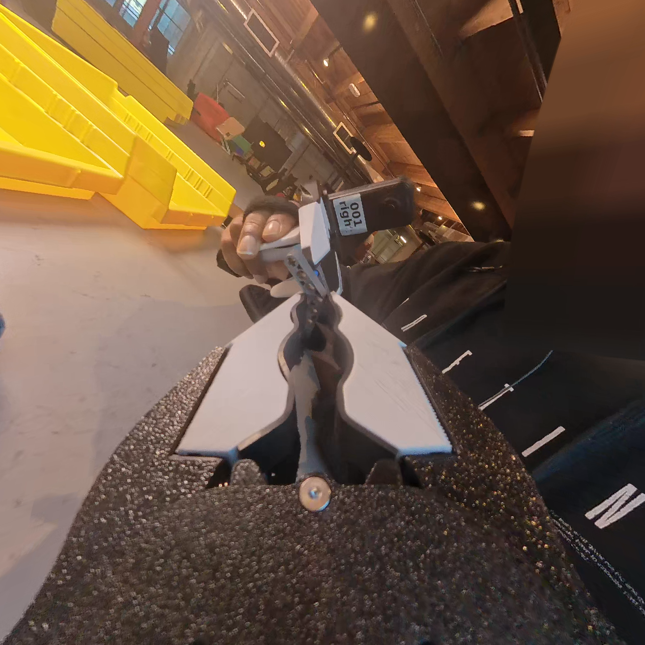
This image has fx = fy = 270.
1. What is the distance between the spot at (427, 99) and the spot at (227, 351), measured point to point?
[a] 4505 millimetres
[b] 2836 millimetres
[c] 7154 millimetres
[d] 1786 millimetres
[a] 4505 millimetres
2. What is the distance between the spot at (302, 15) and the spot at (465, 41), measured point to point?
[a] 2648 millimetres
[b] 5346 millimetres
[a] 2648 millimetres
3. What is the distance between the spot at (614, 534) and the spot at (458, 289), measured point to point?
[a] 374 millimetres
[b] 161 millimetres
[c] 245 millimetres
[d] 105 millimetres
[c] 245 millimetres
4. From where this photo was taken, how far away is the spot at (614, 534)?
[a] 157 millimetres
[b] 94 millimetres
[a] 157 millimetres
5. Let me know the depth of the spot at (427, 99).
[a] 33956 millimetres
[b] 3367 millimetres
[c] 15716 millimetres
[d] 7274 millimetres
[b] 3367 millimetres
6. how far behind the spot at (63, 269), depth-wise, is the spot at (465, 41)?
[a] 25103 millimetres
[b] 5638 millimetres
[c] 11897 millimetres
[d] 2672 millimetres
[d] 2672 millimetres
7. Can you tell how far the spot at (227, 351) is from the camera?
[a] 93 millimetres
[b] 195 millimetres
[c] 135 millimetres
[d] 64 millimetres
[a] 93 millimetres
